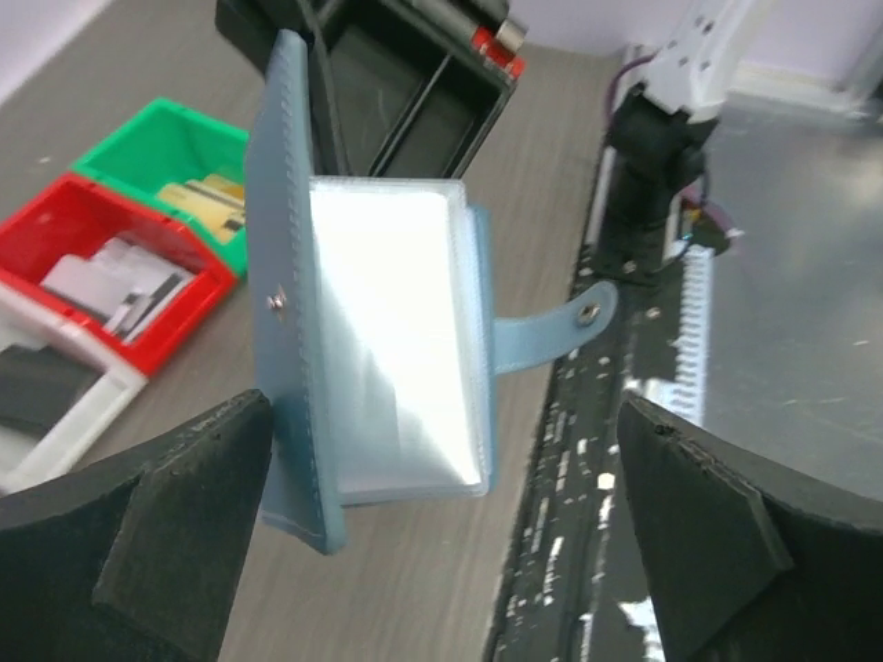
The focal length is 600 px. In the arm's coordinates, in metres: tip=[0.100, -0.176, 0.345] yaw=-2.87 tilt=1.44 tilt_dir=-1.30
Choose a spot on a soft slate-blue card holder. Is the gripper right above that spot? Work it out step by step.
Soft slate-blue card holder: at (527, 341)
Going straight down, the gripper lands at: (442, 440)
Gap right in the image ≈ 0.030 m
Gap up in the image ≈ 0.053 m
Image right, in the arm's axes = (cos(yaw), sin(yaw)) = (cos(-2.87), sin(-2.87)) = (-0.963, -0.268)
Image up, in the arm's axes = (-sin(yaw), cos(yaw)) = (0.268, -0.963)
Move = gap right × image right + gap up × image up = 0.030 × (-0.963, -0.268) + 0.053 × (0.268, -0.963) = (-0.015, -0.059) m
Goal = tip + move = (0.100, -0.176) + (-0.015, -0.059) = (0.085, -0.235) m
Distance to move = √((-0.015)² + (-0.059)²) = 0.061 m
Lined up (within 0.02 m)? 0.061 ≥ 0.02, so no
